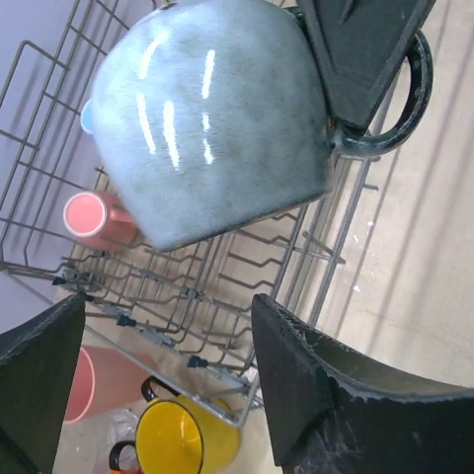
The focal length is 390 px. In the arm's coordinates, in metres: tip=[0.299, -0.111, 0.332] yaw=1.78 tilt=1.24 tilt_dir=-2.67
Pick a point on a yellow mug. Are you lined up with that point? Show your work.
Yellow mug: pixel (182, 438)
Going straight down, the gripper lands at: (361, 343)
Error right in the image ≈ -0.216 m
Error up in the image ≈ -0.106 m
Image right, in the arm's axes = (cos(yaw), sin(yaw)) = (cos(1.78), sin(1.78)) = (-0.208, 0.978)
Image up, in the arm's axes = (-sin(yaw), cos(yaw)) = (-0.978, -0.208)
Move = error right × image right + error up × image up = -0.216 × (-0.208, 0.978) + (-0.106) × (-0.978, -0.208) = (0.149, -0.189) m
Target = tip + move = (0.299, -0.111) + (0.149, -0.189) = (0.448, -0.300) m
Length of the move = √(0.149² + (-0.189)²) = 0.241 m
Lined up (within 0.02 m)? 0.241 ≥ 0.02, so no
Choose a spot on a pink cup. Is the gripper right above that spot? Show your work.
Pink cup: pixel (97, 219)
Going straight down, the gripper lands at: (361, 343)
Error right in the image ≈ -0.255 m
Error up in the image ≈ 0.149 m
Image right, in the arm's axes = (cos(yaw), sin(yaw)) = (cos(1.78), sin(1.78)) = (-0.208, 0.978)
Image up, in the arm's axes = (-sin(yaw), cos(yaw)) = (-0.978, -0.208)
Move = error right × image right + error up × image up = -0.255 × (-0.208, 0.978) + 0.149 × (-0.978, -0.208) = (-0.093, -0.280) m
Target = tip + move = (0.299, -0.111) + (-0.093, -0.280) = (0.206, -0.391) m
Length of the move = √((-0.093)² + (-0.280)²) = 0.295 m
Lined up (within 0.02 m)? 0.295 ≥ 0.02, so no
